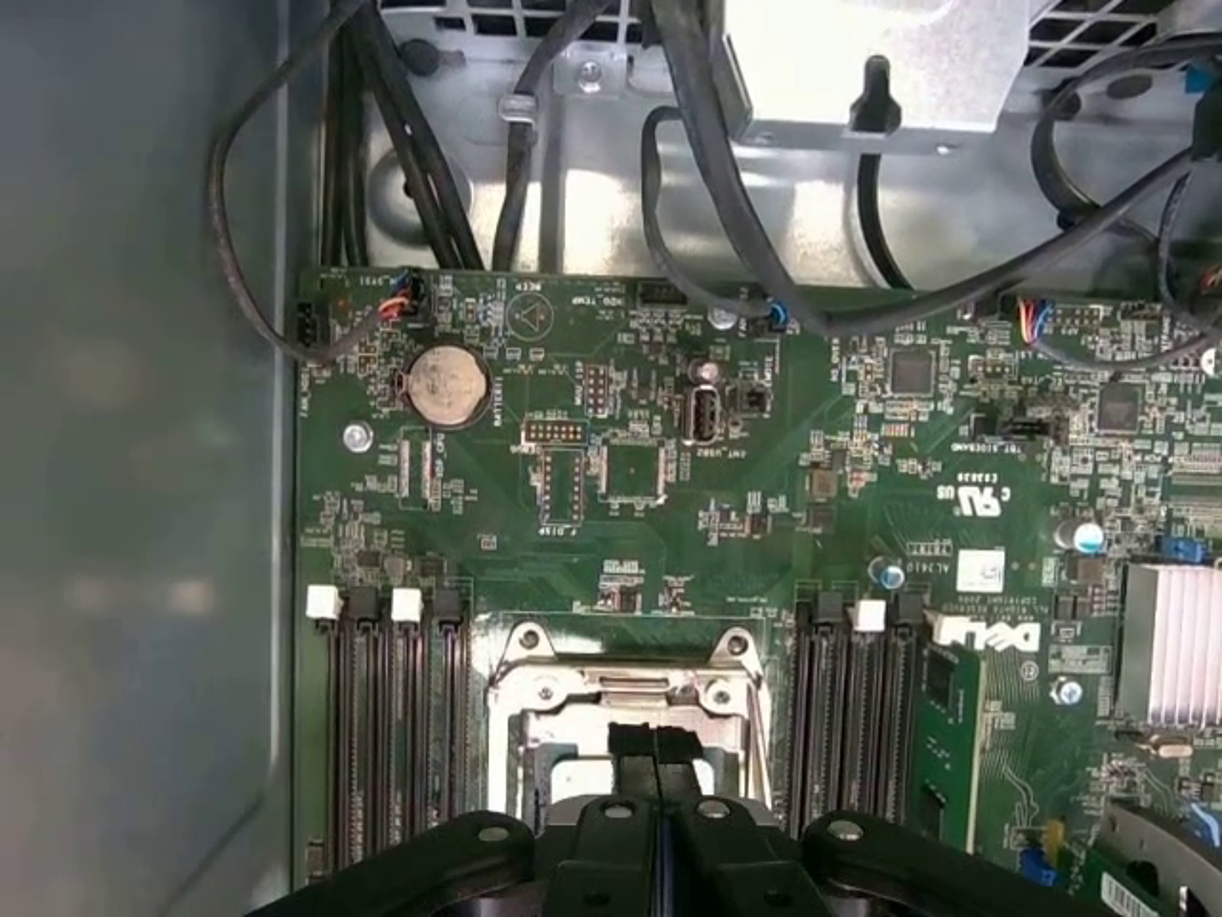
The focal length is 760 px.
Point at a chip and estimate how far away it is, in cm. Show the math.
Pixel: (1117, 396)
Opposite edges: (1116, 432), (1121, 383)
Span in pixels = √((1121 − 1116)² + (432 − 383)²) = 49 px
Physical span ≈ 1.4 cm
Distance = focal length × physical span / span in pixels = 760 × 1.4 / 49 = 21.7 cm
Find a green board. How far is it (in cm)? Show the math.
Pixel: (930, 447)
Opposite edges: (298, 575), (1121, 575)
Span in pixels = 1121 − 298 = 823 px
Physical span ≈ 22.7 cm
Distance = focal length × physical span / span in pixels = 760 × 22.7 / 823 = 21.0 cm
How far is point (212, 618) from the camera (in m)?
0.165
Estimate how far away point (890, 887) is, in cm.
9.9
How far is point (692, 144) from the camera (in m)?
0.132
